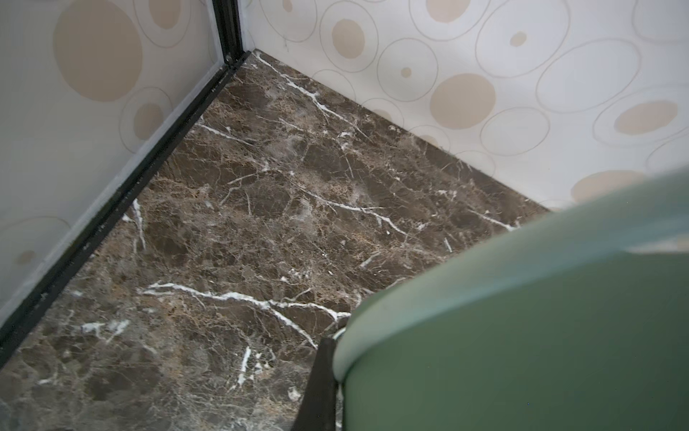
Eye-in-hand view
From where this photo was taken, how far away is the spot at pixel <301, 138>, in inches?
About 17.0 in.
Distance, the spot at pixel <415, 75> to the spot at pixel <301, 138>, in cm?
About 22.4 cm.
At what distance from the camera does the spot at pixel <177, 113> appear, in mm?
About 430 mm.
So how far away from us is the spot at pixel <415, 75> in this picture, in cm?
About 42.0 cm.
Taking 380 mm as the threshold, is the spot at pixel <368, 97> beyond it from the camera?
Yep.
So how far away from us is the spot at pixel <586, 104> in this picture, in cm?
About 36.5 cm.
